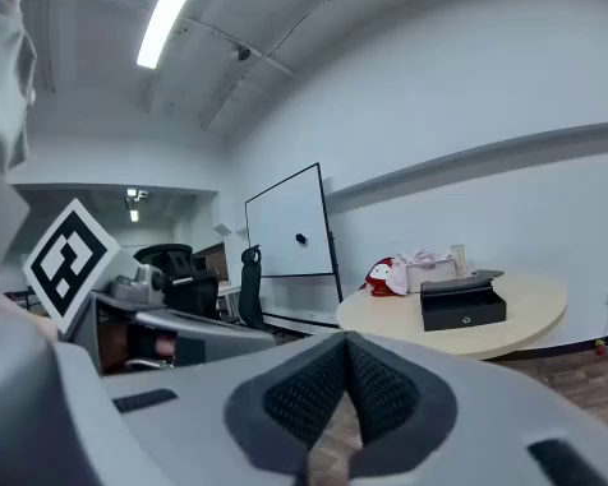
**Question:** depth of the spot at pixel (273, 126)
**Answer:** 208.9 cm

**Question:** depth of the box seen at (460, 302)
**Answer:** 47.5 cm

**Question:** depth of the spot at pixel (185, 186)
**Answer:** 251.9 cm

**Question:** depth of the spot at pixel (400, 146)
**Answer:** 110.5 cm

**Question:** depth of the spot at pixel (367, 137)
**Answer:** 127.8 cm

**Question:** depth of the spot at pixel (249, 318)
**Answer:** 144.5 cm

